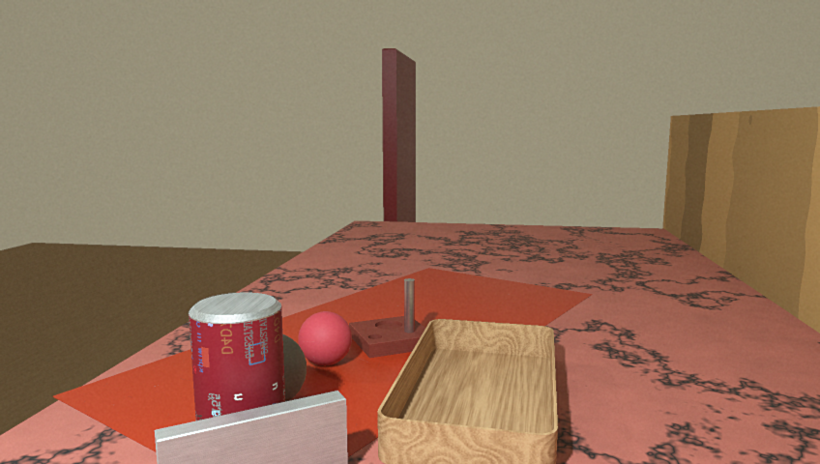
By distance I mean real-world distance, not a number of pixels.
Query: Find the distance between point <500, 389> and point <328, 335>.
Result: 18.0 centimetres
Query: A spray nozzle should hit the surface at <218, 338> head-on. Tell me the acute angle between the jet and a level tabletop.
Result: 0 deg
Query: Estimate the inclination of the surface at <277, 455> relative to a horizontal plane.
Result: 90 deg
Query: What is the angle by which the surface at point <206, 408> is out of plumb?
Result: 0 deg
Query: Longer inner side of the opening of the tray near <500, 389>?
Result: 23.6 centimetres
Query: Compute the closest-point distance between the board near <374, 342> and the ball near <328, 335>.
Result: 2.2 centimetres
